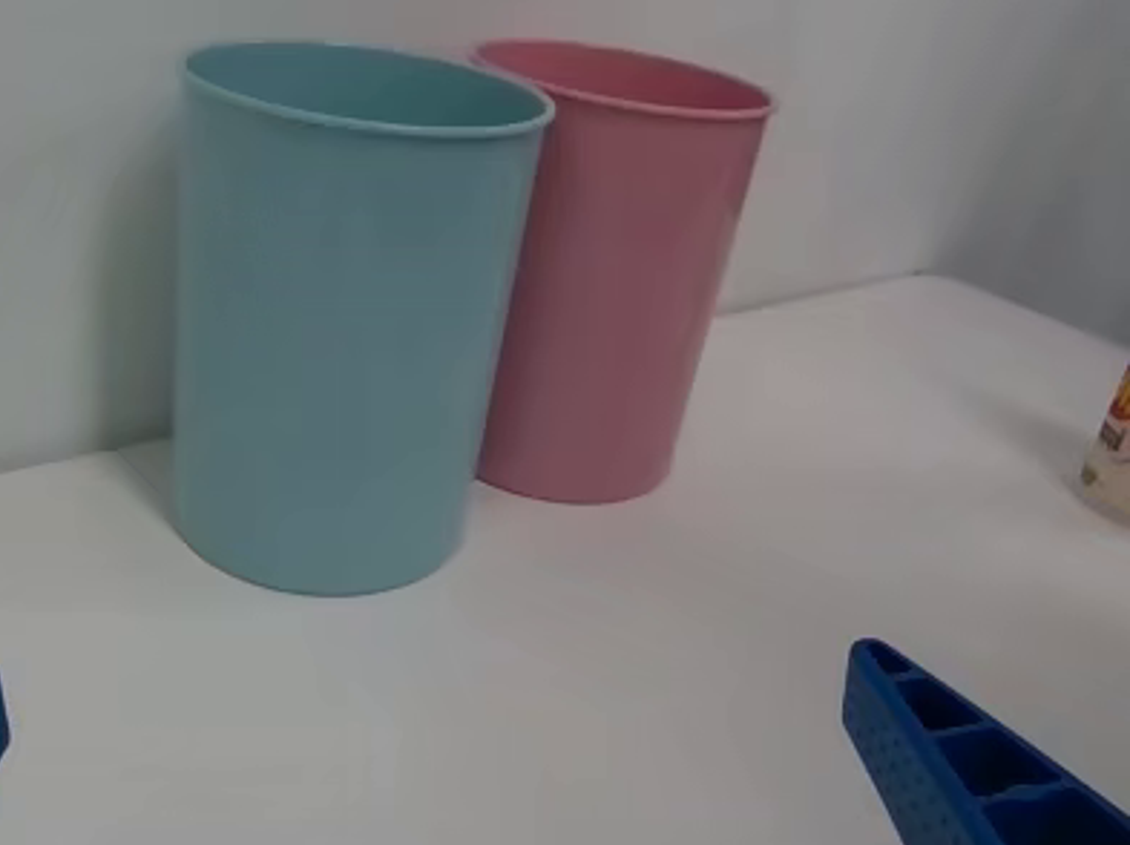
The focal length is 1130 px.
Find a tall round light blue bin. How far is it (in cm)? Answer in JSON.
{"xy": [340, 297], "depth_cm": 44.6}
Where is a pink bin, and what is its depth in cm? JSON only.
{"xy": [639, 196], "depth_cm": 54.1}
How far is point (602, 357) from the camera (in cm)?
57.5
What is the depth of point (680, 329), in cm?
58.5
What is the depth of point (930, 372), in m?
0.85
